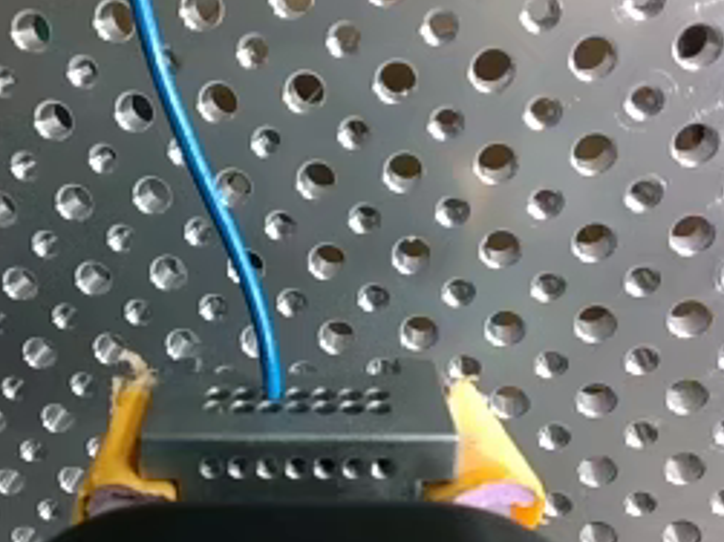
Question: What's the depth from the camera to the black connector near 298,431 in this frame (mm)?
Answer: 117

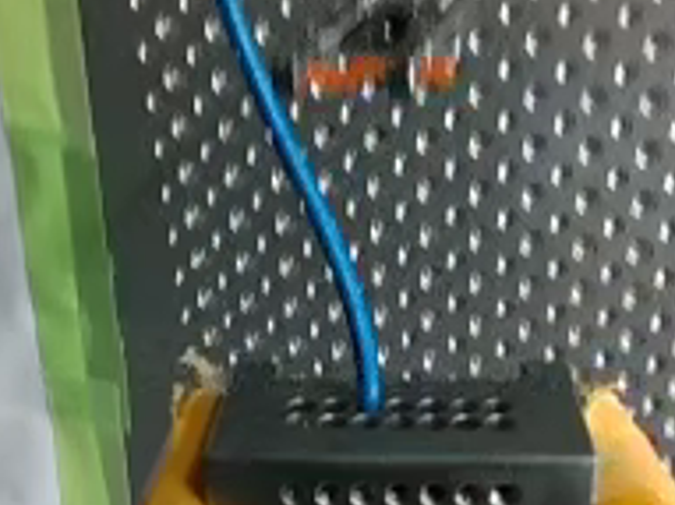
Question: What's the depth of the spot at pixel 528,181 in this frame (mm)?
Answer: 394

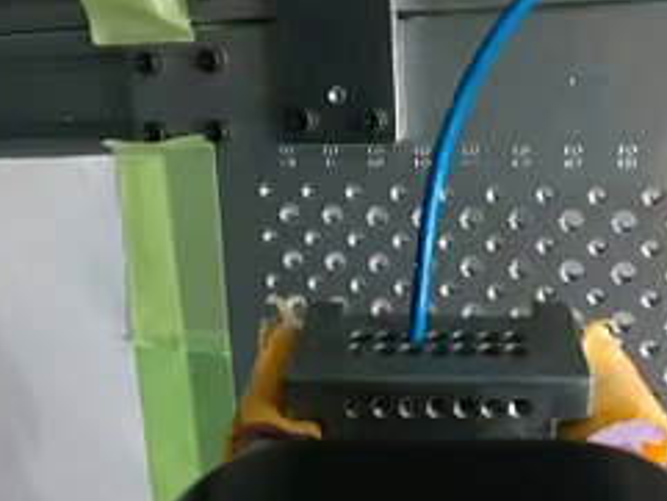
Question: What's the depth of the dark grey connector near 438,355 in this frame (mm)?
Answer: 120

